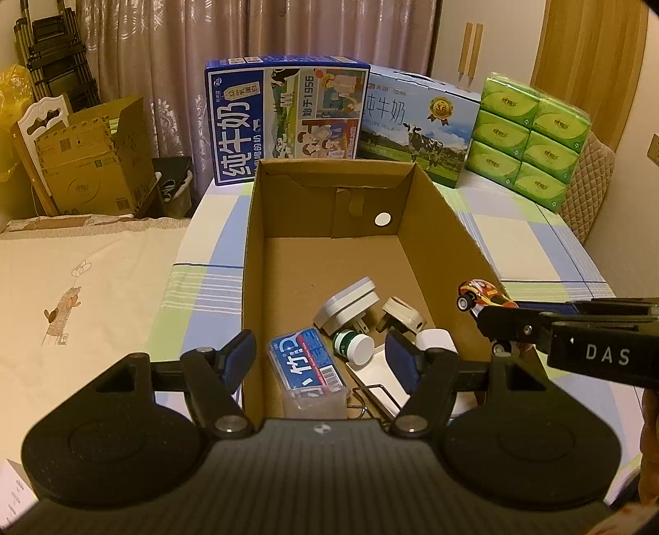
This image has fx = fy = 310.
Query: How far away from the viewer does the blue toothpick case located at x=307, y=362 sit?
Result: 27.8 cm.
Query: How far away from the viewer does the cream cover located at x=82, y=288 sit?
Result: 67.2 cm.
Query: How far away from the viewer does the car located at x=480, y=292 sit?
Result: 17.7 cm.
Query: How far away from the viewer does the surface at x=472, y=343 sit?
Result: 27.3 cm.
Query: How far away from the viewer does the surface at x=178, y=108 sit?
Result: 136.4 cm.
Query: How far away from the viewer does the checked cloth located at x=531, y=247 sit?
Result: 48.7 cm.
